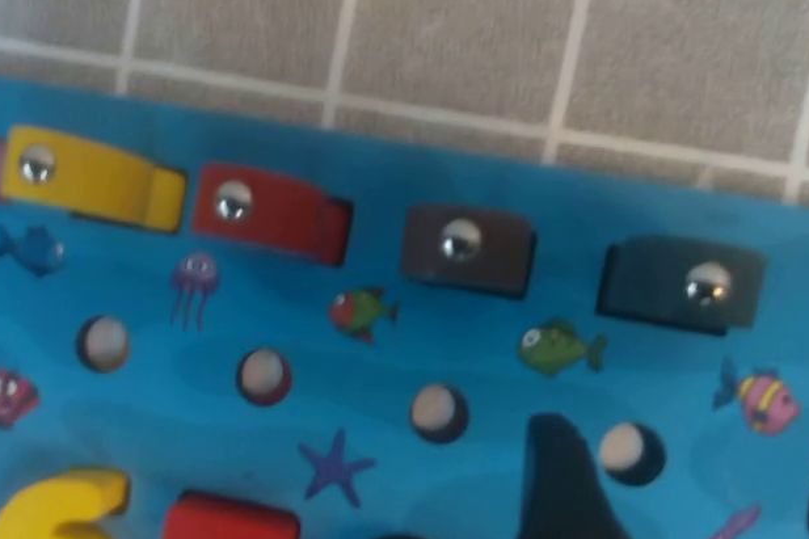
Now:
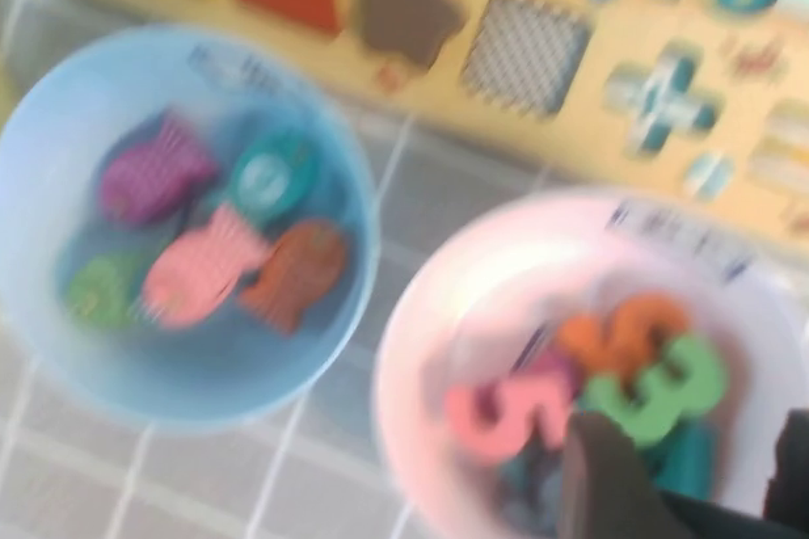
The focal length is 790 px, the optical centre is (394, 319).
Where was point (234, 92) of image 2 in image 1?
out of view
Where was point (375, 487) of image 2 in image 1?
out of view
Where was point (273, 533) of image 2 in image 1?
out of view
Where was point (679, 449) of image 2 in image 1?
out of view
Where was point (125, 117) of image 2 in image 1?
out of view
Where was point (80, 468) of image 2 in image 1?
out of view
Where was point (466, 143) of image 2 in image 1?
out of view
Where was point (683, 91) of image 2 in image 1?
out of view
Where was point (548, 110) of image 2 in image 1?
out of view
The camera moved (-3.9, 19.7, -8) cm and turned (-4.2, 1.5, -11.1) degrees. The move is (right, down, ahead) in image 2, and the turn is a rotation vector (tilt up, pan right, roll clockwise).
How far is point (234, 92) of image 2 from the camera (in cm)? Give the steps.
Same point in image 1: out of view, so can't triangulate
Estimated depth ≈ 25.8 cm
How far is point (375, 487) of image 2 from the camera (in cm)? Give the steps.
Same point in image 1: out of view, so can't triangulate
Estimated depth ≈ 28.0 cm
